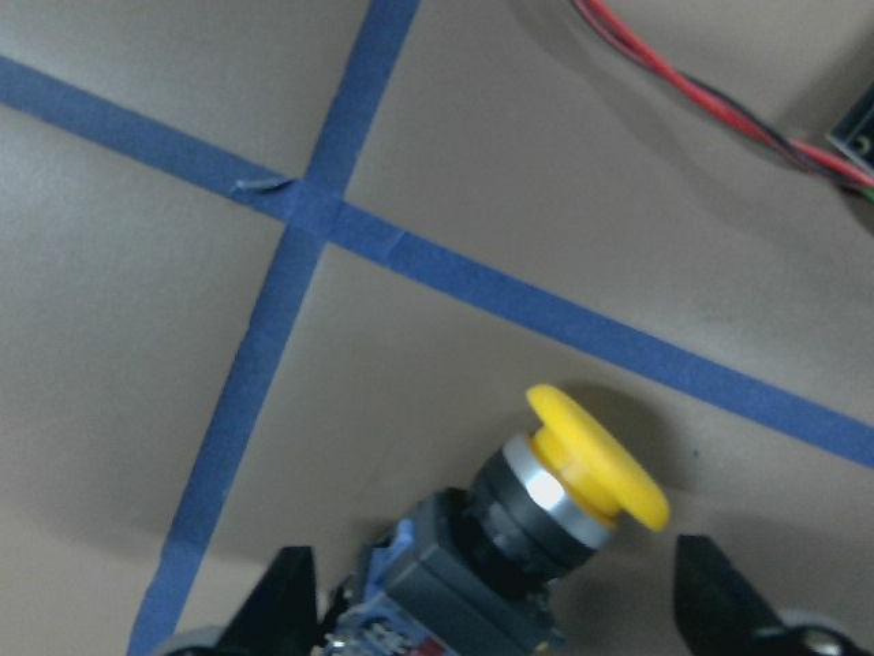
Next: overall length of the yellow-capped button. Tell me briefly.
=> It comes to about 34 millimeters.
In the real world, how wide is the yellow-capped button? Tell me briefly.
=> 15 millimeters, roughly.
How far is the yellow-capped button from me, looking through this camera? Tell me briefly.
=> Around 126 millimeters.
